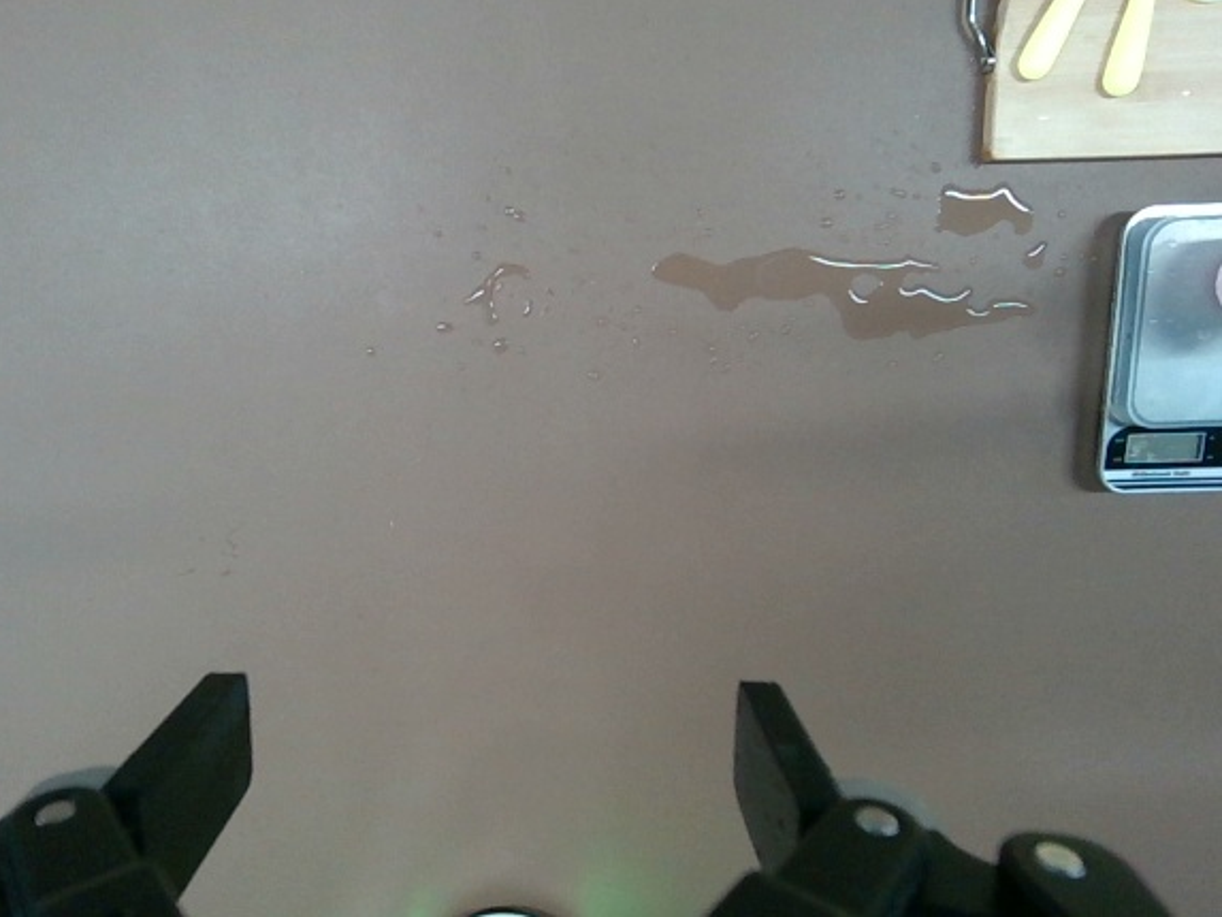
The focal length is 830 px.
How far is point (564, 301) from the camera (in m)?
0.600
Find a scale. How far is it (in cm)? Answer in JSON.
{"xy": [1163, 382], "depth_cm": 56.4}
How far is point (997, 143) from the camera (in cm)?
55.7
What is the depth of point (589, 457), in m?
0.624
